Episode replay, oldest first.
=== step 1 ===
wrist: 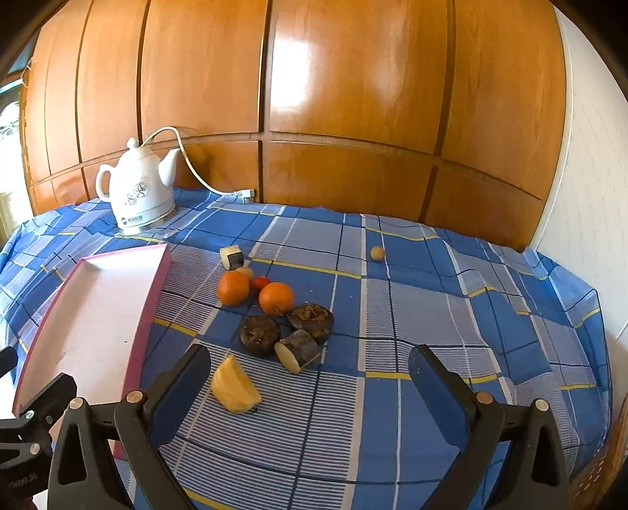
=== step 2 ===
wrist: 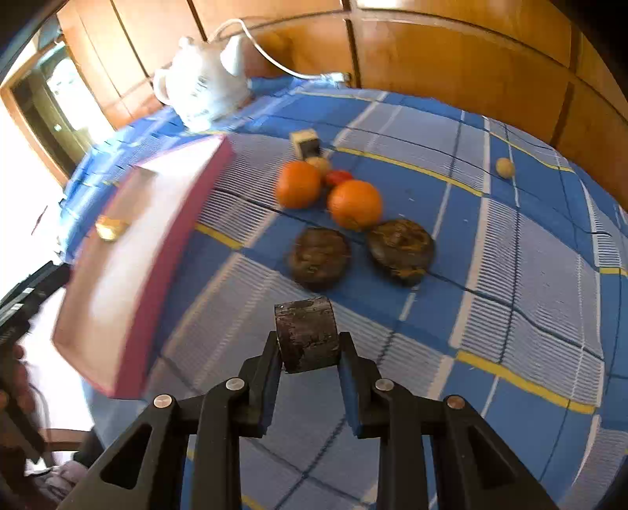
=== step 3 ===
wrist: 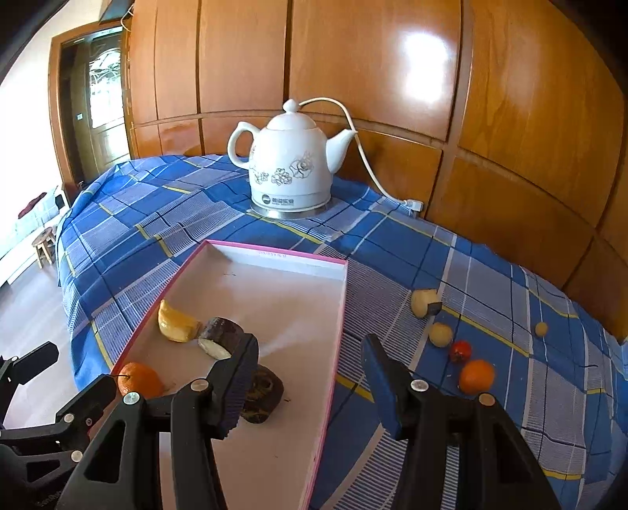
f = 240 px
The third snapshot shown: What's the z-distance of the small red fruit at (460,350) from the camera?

8.2 in

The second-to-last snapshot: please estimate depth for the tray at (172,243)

7.3 in

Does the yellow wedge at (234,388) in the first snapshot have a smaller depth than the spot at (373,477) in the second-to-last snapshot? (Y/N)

N

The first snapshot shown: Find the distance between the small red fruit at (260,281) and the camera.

11.5 in

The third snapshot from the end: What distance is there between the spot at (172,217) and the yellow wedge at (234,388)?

17.1 in

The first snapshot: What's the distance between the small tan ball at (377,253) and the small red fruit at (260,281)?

7.6 in

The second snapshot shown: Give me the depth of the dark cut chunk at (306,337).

4.2 in

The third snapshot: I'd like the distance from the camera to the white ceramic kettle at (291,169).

13.6 in

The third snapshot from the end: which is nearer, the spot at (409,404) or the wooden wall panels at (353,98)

The spot at (409,404)

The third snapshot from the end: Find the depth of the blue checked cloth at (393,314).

11.3 in

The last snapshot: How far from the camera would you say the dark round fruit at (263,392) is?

6.5 in

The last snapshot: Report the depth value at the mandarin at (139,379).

5.9 in

